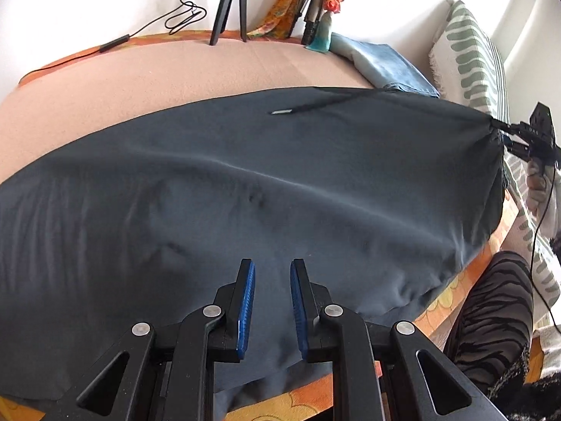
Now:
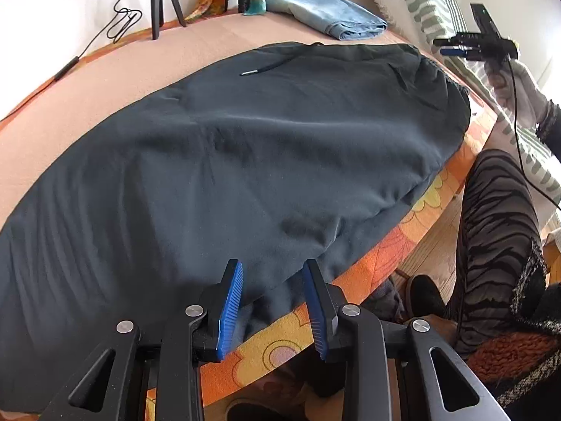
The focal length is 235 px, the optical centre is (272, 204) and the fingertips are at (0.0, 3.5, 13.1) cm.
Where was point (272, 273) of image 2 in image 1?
[276, 359]
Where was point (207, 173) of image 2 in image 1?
[233, 227]
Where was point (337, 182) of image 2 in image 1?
[363, 272]
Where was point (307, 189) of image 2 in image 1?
[332, 274]
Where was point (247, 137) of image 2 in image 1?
[287, 200]
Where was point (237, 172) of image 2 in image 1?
[266, 235]
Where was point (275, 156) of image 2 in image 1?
[309, 228]
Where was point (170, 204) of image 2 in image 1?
[184, 250]
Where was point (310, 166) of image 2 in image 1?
[340, 248]
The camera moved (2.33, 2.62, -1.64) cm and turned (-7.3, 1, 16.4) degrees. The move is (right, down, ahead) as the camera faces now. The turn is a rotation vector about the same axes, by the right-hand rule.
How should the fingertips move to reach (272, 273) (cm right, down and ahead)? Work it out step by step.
Match in image 1: (276, 359)
Lens distortion: too large to triangulate
Depth ≈ 14.7 cm
Right of the camera ≈ 0.0 cm
Down from the camera ≈ 4.5 cm
Offset = (right, down, depth) − fingertips = (0.0, 4.5, 14.7) − (0.0, 3.5, 13.1) = (0.0, 1.0, 1.6) cm
Between the fingers? maybe
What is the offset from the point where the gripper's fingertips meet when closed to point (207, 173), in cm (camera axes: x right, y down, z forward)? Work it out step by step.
Match in image 1: (233, 227)
Lens distortion: small
With the camera's turn undone = (233, 227) rotated by (7.3, -1, -16.4) degrees = (233, 208)
Disparity in y = 208 − 173 = 35 px
Pixels from centre = 208 − 204 = 4 px
Depth = (focal length × move down − pixels from centre × move ahead) / disparity = (235 × 2.62 − 4 × (-1.64)) / 35 = (615.7 − (-6.56)) / 35 = 622.26 / 35 = 17.8 cm
Right of the camera ≈ -5.2 cm
Down from the camera ≈ -2.4 cm
Offset = (right, down, depth) − fingertips = (-5.2, -2.4, 17.8) − (0.0, 3.5, 13.1) = (-5.2, -5.9, 4.7) cm
Between the fingers? no
